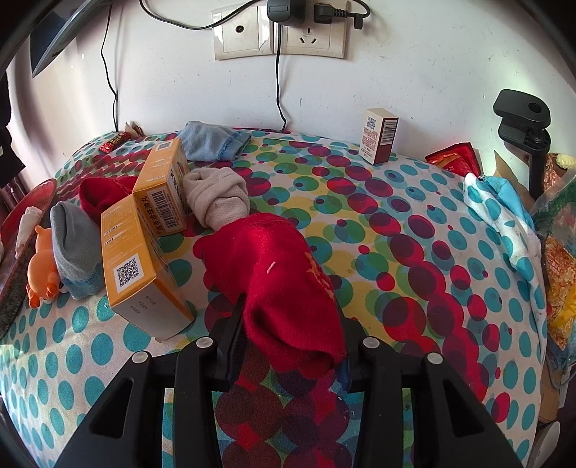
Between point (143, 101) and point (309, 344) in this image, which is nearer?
point (309, 344)

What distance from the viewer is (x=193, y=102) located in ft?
0.897

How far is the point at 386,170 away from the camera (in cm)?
22.7

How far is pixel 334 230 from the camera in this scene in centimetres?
16.9

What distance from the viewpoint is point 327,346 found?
6.6 centimetres

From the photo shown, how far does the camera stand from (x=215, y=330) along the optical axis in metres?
0.088

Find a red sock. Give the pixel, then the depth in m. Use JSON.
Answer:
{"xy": [284, 277], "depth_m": 0.076}

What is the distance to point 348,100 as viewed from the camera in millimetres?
229

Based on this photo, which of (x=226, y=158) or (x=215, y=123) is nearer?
(x=226, y=158)

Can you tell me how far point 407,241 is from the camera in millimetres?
161

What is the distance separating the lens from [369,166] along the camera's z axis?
0.755ft

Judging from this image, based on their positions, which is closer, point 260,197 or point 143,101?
point 260,197

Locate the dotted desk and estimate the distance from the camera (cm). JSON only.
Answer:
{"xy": [414, 252], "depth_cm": 15.4}

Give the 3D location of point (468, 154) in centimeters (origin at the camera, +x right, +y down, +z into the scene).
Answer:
(24.3, -12.1, 20.5)

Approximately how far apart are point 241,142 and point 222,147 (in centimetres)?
2.8

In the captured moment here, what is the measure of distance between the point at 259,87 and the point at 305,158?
0.423 feet

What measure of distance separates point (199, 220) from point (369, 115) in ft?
0.661

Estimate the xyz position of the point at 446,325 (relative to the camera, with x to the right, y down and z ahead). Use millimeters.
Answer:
(107, 55, 114)

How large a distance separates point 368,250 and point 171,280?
5.36 inches
